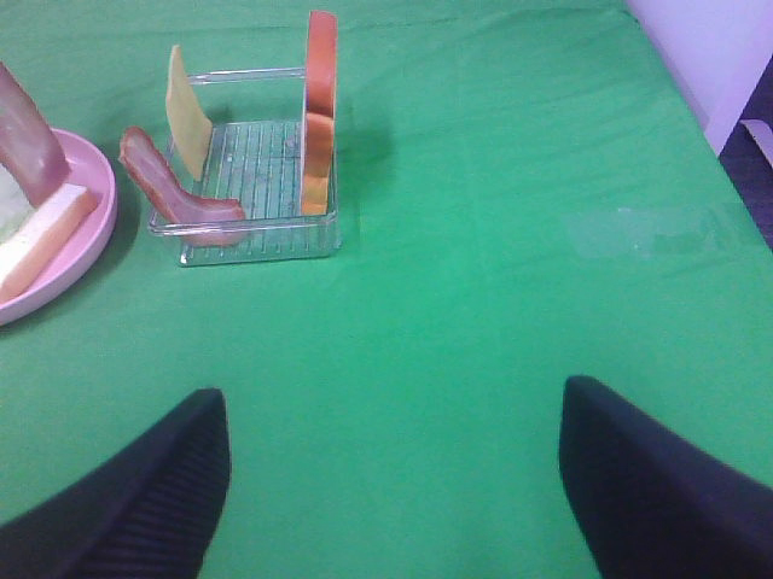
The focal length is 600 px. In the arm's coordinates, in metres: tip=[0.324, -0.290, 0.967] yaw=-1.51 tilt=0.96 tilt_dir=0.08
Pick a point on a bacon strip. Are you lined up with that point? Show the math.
Bacon strip: pixel (146, 165)
Going straight down, the gripper lands: below the picture
Error right in the picture ≈ -0.167 m
Error up in the picture ≈ 0.258 m
Picture right, in the arm's axes = (cos(yaw), sin(yaw)) = (cos(-1.51), sin(-1.51)) = (0.061, -0.998)
Picture up, in the arm's axes = (-sin(yaw), cos(yaw)) = (0.998, 0.061)
Move = error right · picture right + error up · picture up = -0.167 · (0.061, -0.998) + 0.258 · (0.998, 0.061) = (0.247, 0.182) m
Target = tip + move = (0.324, -0.290) + (0.247, 0.182) = (0.571, -0.108) m
Length of the move = √(0.247² + 0.182²) = 0.307 m
Lined up (within 0.02 m)? 0.307 ≥ 0.02, so no
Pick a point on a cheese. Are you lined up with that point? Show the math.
Cheese: pixel (39, 240)
Going straight down, the gripper lands: below the picture
Error right in the picture ≈ -0.252 m
Error up in the picture ≈ 0.227 m
Picture right, in the arm's axes = (cos(yaw), sin(yaw)) = (cos(-1.51), sin(-1.51)) = (0.061, -0.998)
Picture up, in the arm's axes = (-sin(yaw), cos(yaw)) = (0.998, 0.061)
Move = error right · picture right + error up · picture up = -0.252 · (0.061, -0.998) + 0.227 · (0.998, 0.061) = (0.211, 0.265) m
Target = tip + move = (0.324, -0.290) + (0.211, 0.265) = (0.535, -0.025) m
Length of the move = √(0.211² + 0.265²) = 0.339 m
Lined up (within 0.02 m)? 0.339 ≥ 0.02, so no
